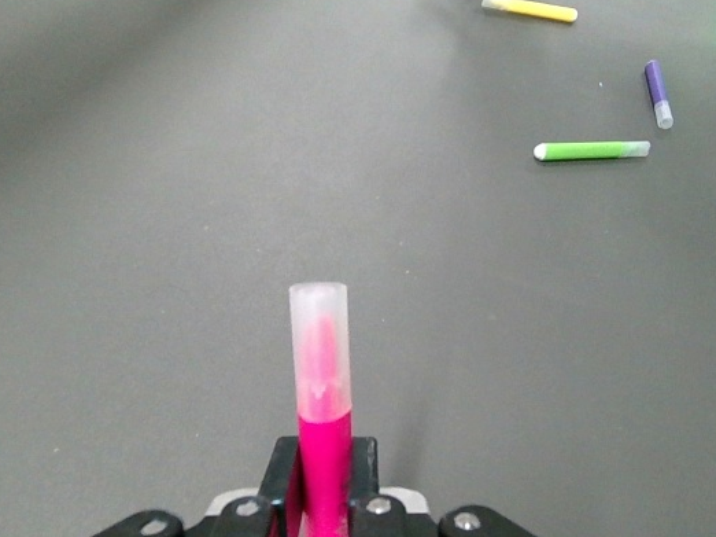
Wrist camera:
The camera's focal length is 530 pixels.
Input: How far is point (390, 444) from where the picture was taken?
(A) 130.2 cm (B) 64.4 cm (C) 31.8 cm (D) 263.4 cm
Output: C
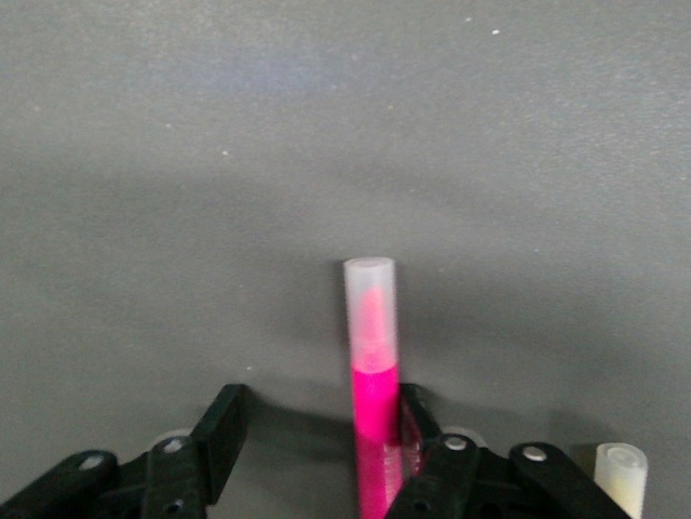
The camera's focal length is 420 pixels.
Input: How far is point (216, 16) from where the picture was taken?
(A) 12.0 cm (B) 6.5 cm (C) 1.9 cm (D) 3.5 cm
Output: A
